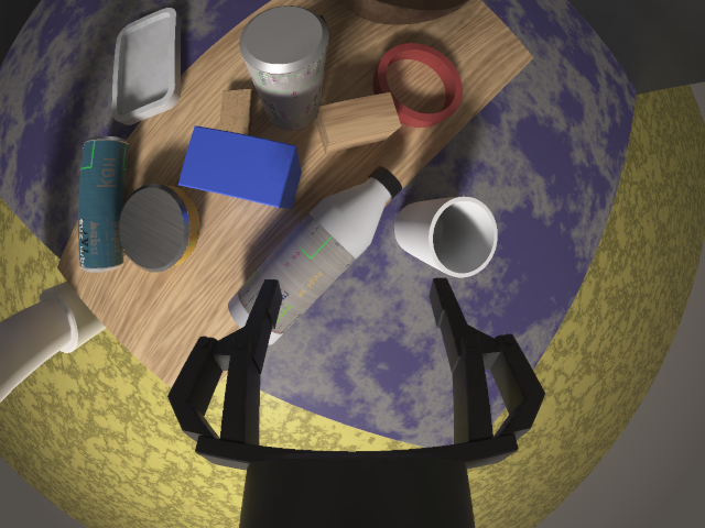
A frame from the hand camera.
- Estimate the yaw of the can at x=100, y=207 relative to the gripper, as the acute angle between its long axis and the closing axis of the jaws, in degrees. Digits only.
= 84
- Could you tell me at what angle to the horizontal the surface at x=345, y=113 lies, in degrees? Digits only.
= 0
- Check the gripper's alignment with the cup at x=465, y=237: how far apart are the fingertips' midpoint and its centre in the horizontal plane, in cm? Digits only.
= 9.6
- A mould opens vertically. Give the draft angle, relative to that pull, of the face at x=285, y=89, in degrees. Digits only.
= 0
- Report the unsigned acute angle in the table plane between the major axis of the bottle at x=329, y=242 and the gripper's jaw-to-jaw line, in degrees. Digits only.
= 45
